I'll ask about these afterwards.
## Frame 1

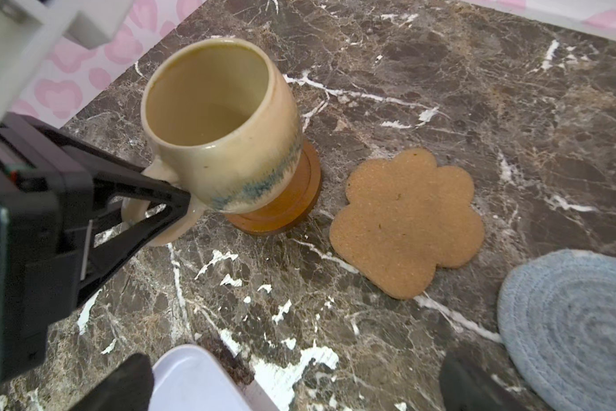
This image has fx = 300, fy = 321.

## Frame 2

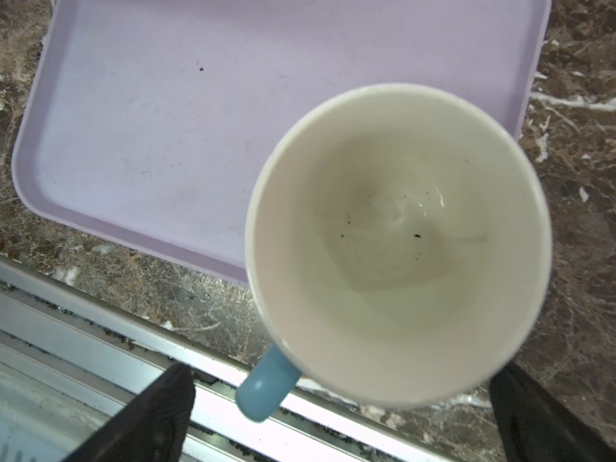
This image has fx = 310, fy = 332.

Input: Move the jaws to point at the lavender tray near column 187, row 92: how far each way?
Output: 9.9 centimetres left, 5.4 centimetres up
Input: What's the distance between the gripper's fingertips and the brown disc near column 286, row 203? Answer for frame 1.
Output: 18.6 centimetres
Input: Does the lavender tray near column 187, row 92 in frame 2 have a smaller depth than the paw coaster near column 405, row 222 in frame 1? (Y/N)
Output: Y
